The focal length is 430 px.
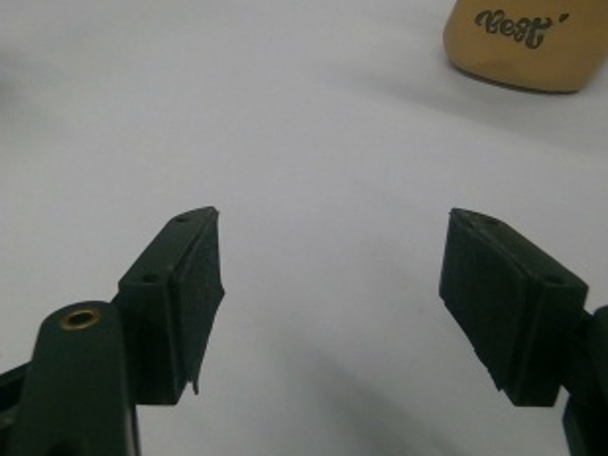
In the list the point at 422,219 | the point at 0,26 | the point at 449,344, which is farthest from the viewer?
the point at 0,26

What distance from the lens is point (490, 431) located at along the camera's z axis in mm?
124

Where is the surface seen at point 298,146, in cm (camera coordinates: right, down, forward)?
(-0.3, -4.1, 21.7)

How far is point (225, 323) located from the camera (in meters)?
0.16

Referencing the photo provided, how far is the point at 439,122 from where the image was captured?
213 millimetres

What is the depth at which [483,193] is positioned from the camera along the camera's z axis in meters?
0.18

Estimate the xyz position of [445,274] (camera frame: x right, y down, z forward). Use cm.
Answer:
(3.6, 1.2, 10.8)

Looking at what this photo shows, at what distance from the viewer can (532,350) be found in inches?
2.93

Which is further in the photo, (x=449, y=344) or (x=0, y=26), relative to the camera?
(x=0, y=26)

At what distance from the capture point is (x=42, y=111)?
0.905 ft

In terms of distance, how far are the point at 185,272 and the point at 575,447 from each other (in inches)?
2.78

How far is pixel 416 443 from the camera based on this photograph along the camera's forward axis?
0.12 meters

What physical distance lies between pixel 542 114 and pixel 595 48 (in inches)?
1.31

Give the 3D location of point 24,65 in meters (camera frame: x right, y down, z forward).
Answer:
(-0.213, -0.124, 0.322)

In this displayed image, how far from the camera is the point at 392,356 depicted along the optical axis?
0.466 ft

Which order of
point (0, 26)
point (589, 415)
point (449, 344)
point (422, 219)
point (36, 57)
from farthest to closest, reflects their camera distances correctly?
point (0, 26) > point (36, 57) > point (422, 219) > point (449, 344) > point (589, 415)

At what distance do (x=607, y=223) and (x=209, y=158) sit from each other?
0.580ft

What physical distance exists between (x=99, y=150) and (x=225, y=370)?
0.520ft

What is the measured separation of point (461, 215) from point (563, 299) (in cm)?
3.3

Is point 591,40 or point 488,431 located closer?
point 488,431

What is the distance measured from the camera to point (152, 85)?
0.907ft

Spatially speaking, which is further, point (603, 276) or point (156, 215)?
point (156, 215)

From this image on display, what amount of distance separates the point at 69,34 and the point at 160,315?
366 millimetres
